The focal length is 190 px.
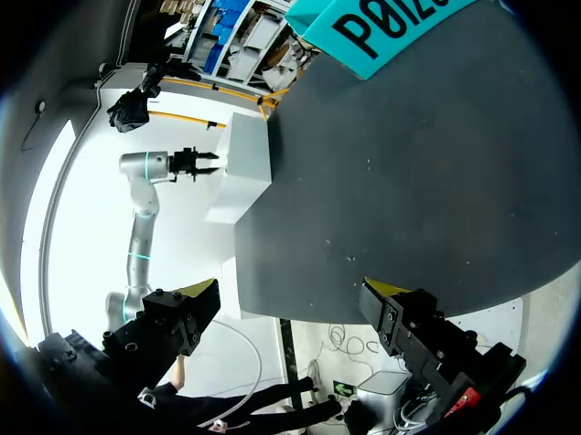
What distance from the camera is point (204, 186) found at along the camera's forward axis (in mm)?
1662

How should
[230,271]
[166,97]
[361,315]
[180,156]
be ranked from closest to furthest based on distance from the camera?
[361,315], [180,156], [230,271], [166,97]

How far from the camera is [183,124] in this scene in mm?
1645

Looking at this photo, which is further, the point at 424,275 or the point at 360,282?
the point at 360,282

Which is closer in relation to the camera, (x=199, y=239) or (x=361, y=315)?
(x=361, y=315)

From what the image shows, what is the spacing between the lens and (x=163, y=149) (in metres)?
1.49

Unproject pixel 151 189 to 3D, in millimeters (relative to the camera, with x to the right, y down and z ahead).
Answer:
(-458, -90, 513)

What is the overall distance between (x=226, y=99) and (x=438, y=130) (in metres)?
2.38

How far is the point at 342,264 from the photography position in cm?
31.2

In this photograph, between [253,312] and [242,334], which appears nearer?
[253,312]

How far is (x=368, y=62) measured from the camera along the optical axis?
243 mm

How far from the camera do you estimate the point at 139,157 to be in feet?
1.57

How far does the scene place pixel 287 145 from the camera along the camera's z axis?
0.52 meters

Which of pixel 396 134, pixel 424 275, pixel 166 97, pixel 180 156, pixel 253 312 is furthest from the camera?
pixel 166 97

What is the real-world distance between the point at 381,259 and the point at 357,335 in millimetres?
1120

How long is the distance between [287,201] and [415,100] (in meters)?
0.37

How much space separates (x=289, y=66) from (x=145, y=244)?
230.4 cm

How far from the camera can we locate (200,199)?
5.311 ft

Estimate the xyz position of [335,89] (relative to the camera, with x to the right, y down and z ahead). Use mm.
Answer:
(102, -293, 362)

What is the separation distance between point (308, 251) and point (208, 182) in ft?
5.19

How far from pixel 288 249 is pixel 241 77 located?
2.32 metres

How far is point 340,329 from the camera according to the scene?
1.18 meters

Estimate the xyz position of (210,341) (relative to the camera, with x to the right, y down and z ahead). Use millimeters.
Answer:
(-675, 1054, 1294)
